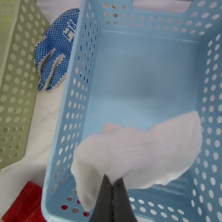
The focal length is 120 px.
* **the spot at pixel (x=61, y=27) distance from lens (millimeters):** 247
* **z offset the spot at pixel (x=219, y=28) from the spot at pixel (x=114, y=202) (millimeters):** 116
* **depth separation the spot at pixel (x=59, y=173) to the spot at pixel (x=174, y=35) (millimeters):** 47
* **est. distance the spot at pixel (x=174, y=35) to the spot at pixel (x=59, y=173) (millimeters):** 280
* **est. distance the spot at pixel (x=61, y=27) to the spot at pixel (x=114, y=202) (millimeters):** 289
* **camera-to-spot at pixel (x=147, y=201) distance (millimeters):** 199
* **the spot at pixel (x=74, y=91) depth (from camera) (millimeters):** 173
